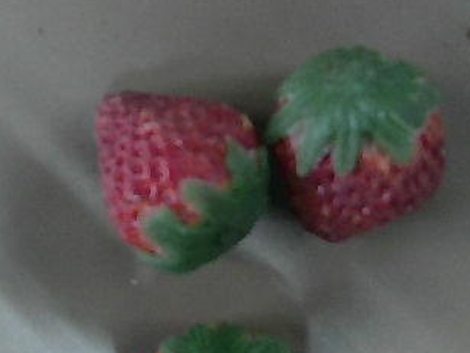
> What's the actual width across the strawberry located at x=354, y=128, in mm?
29
